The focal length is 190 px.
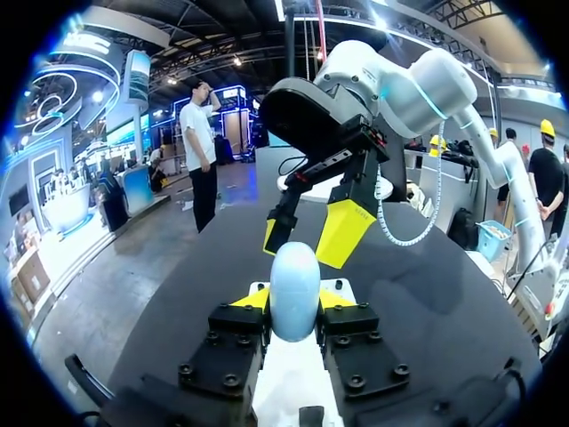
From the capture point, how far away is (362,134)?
0.389ft

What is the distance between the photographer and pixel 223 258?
35.6 centimetres

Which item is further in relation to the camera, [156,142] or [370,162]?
[156,142]

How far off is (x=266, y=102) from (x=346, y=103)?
3.12 inches

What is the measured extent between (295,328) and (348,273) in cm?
25.2

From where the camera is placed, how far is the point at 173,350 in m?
0.156

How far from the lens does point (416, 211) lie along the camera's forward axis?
0.543m

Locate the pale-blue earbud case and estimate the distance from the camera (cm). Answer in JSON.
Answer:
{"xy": [293, 271], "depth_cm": 7.3}

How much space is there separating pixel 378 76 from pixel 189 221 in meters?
2.364

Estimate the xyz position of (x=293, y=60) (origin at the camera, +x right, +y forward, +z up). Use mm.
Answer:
(12, 2123, 2427)

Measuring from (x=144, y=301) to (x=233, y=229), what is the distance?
1.142 m

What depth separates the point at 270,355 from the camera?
0.556 feet

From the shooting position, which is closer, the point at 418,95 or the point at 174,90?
the point at 418,95

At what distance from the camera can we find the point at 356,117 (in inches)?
5.01

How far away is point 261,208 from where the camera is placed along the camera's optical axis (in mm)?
595

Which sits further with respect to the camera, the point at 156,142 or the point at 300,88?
the point at 156,142

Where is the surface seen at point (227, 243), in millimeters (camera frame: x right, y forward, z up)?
(-151, 410, -59)

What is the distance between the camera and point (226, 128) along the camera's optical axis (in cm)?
476.8
